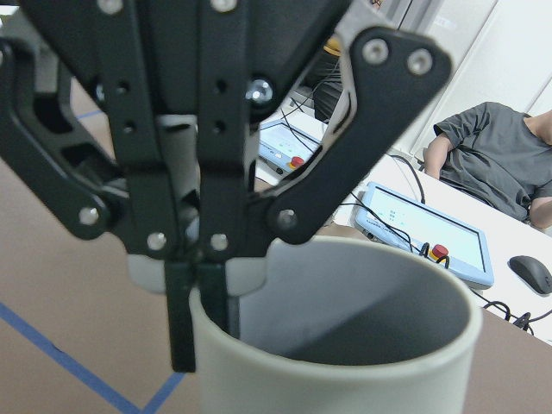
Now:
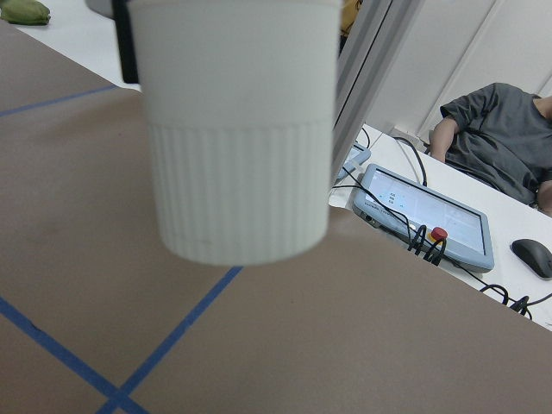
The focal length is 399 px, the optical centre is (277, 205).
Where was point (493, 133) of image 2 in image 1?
[486, 151]
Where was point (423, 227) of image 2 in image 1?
[427, 245]
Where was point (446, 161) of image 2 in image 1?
[440, 178]
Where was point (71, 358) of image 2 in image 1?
[93, 379]
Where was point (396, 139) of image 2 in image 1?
[392, 157]
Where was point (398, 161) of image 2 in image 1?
[396, 179]
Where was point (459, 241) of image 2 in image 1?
[459, 258]
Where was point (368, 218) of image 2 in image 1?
[370, 236]
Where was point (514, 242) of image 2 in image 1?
[511, 259]
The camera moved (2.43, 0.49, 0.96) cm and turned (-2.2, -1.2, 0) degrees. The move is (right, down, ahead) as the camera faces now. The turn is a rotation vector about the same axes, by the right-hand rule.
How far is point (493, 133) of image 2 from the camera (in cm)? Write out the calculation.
Same point in image 1: (486, 151)
Lens distortion: small
With the camera's turn undone = (486, 151) rotated by (2.2, 1.2, 0) degrees = (498, 135)
Disparity in x = 498 - 493 = 5 px, too small to triangulate
Depth ≈ 158.9 cm
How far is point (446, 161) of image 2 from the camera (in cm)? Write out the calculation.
Same point in image 1: (440, 178)
Lens distortion: small
With the camera's turn undone = (440, 178) rotated by (2.2, 1.2, 0) degrees = (450, 162)
Disparity in x = 450 - 446 = 4 px, too small to triangulate
Depth ≈ 161.1 cm
